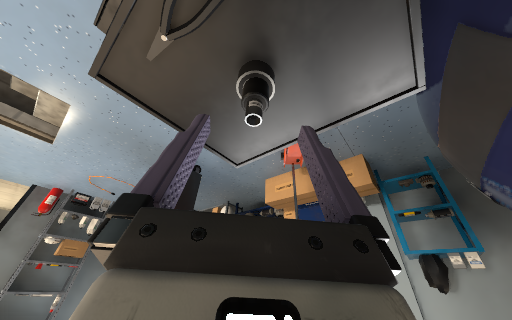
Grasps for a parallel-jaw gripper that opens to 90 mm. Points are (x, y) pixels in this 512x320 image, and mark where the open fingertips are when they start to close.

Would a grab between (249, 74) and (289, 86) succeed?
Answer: No

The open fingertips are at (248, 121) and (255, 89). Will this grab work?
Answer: Yes

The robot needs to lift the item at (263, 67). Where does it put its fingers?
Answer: [[236, 104], [273, 106]]

